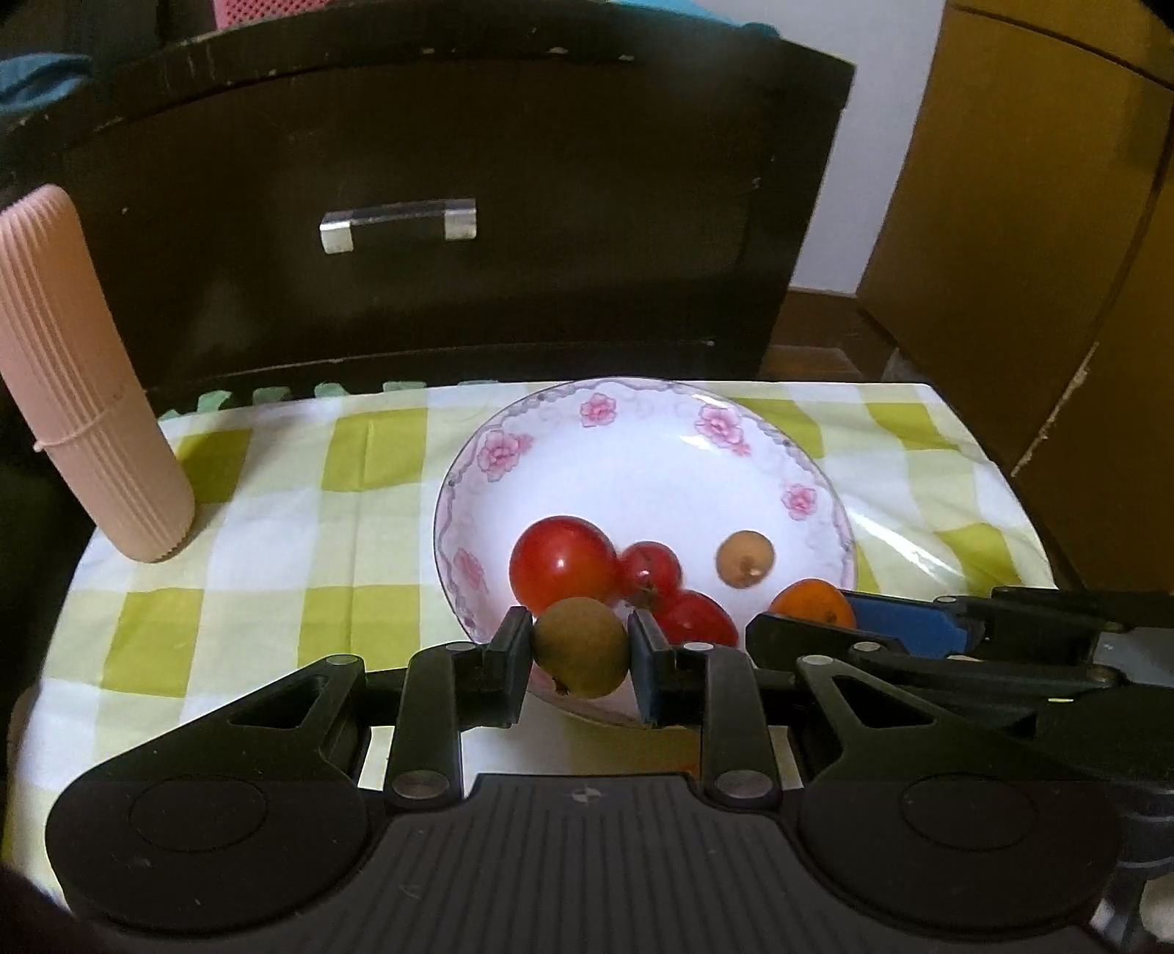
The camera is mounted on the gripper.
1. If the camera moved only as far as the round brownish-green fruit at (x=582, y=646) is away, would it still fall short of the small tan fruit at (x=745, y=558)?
yes
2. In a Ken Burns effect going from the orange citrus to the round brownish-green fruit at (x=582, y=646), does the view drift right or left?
left
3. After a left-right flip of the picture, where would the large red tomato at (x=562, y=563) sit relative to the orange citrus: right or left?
right
